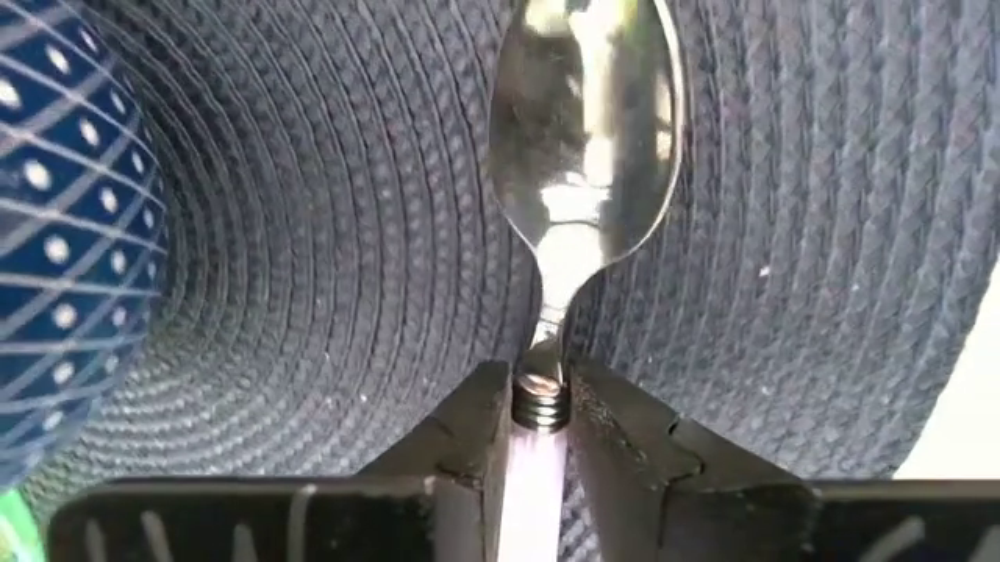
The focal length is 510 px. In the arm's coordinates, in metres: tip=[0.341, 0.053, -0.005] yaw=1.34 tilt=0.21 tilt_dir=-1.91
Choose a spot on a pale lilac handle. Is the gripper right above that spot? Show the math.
Pale lilac handle: pixel (533, 492)
Going straight down, the gripper lands at: (545, 370)
Offset right in the picture ≈ 0.000 m
Offset up in the picture ≈ -0.019 m
Picture right, in the arm's axes = (cos(yaw), sin(yaw)) = (cos(1.34), sin(1.34)) = (0.229, 0.973)
Picture up, in the arm's axes = (-sin(yaw), cos(yaw)) = (-0.973, 0.229)
Move = offset right × picture right + offset up × picture up = 0.000 × (0.229, 0.973) + (-0.019) × (-0.973, 0.229) = (0.018, -0.004) m
Target = tip + move = (0.341, 0.053) + (0.018, -0.004) = (0.359, 0.049) m
Length of the move = √(0.018² + (-0.004)²) = 0.018 m
Lined up (within 0.02 m)? 0.018 < 0.02, so yes
